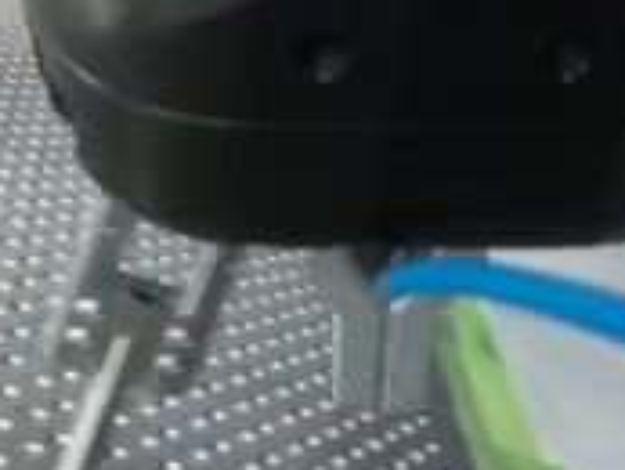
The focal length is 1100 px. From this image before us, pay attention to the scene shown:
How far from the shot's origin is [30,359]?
0.406 meters

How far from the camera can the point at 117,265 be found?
22.3cm

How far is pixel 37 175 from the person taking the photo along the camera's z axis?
55.2 cm

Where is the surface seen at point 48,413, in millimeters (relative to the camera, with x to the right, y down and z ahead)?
(-93, 63, 381)

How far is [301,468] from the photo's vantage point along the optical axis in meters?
0.415

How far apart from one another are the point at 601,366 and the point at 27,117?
1.199ft

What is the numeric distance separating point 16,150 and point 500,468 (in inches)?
11.49

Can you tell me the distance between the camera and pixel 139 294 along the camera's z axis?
226mm

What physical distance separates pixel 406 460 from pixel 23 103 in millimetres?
319

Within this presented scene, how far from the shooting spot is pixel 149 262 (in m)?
0.516

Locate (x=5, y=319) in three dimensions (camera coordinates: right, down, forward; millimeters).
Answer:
(-119, 33, 422)

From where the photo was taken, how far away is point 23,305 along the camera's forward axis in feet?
1.441

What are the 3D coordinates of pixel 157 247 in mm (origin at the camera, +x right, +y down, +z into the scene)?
(-75, 6, 532)

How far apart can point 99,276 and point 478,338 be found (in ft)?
1.324

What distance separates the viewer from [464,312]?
24.41 inches

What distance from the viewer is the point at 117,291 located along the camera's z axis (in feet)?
0.732

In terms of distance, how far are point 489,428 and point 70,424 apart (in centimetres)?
21.0
